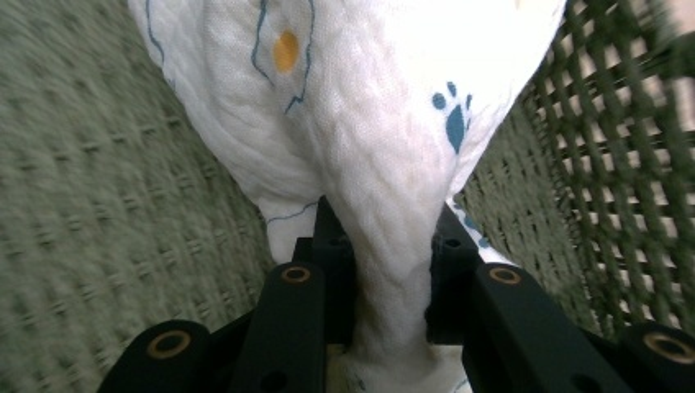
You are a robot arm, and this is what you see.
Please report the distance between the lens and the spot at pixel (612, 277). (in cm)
Its depth is about 17.4 cm.

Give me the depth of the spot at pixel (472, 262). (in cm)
Around 7.7 cm.

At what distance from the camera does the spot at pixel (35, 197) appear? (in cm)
About 13.3 cm from the camera.

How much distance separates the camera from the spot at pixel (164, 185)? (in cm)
14.3 cm or so.

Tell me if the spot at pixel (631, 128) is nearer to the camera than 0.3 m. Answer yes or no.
Yes.

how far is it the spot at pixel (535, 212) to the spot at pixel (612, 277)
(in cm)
Roughly 4.8 cm in a straight line.

